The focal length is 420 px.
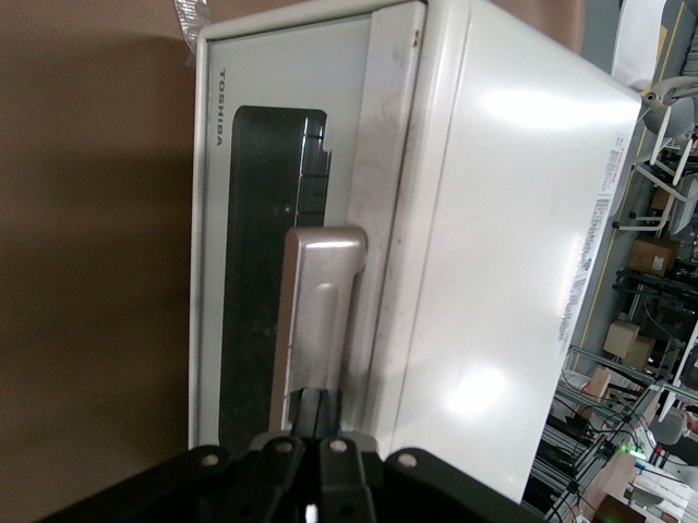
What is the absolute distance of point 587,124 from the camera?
20.8cm

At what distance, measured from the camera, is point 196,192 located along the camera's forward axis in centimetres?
27.0

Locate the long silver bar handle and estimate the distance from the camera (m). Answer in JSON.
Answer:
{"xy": [316, 305], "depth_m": 0.145}

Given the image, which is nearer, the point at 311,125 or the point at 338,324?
the point at 338,324

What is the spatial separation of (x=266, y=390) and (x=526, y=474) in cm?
22.8

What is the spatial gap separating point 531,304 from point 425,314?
98 mm

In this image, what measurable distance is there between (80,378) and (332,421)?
0.799 feet

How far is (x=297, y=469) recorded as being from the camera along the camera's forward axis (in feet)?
0.33

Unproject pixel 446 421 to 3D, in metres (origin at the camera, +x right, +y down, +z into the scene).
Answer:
(0.044, 0.076, 0.199)

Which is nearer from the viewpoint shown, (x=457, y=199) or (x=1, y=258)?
(x=457, y=199)

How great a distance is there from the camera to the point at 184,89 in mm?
278

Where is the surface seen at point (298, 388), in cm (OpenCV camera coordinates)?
(-2.0, 4.5, 14.8)

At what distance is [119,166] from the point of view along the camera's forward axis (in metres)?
0.26

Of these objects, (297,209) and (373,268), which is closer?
(373,268)

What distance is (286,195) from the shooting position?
19.6 cm

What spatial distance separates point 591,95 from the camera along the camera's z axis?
0.20 m

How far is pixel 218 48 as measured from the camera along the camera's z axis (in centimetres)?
23.7

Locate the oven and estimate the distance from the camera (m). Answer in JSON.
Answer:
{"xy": [501, 240], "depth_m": 0.183}

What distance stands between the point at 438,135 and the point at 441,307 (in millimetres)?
67
